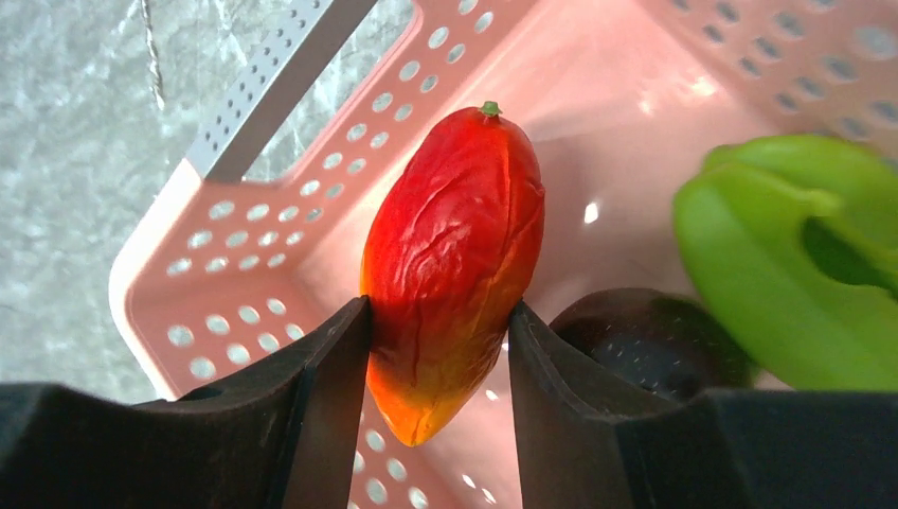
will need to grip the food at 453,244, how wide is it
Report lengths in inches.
1.8 in wide.
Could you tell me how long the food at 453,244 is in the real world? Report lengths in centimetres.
Looks like 9.7 cm.
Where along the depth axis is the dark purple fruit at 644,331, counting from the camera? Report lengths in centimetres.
12.5 cm, roughly.
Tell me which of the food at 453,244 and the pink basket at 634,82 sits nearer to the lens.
That would be the food.
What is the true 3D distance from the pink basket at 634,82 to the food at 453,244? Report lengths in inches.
Close to 4.1 in.
